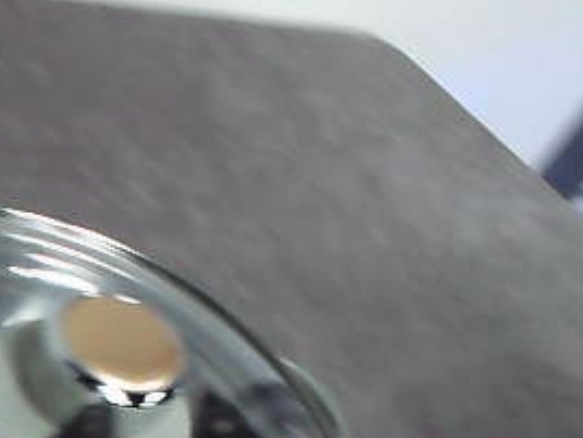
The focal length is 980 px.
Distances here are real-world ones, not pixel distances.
1. How far does the spot at column 519, row 163 sit from the spot at column 482, row 155?
~0.050 m.
2. How far back from the lens is the spot at column 519, row 163?
~1.074 m.
3. Okay, the spot at column 107, row 165 versus the spot at column 254, row 404: which one's closer to the camera?
The spot at column 254, row 404.
4. does the spot at column 339, row 55 sit closer to the lens than the spot at column 85, row 131 does
Answer yes or no.
No.
5. How far away does the spot at column 252, row 421 sit from the point where this was shot?
~0.386 m.
6. What's the depth of the spot at column 482, row 155 in this frame?
~1.048 m.
7. What's the 3D distance the spot at column 254, row 404 to the spot at column 85, row 131?
~0.381 m.
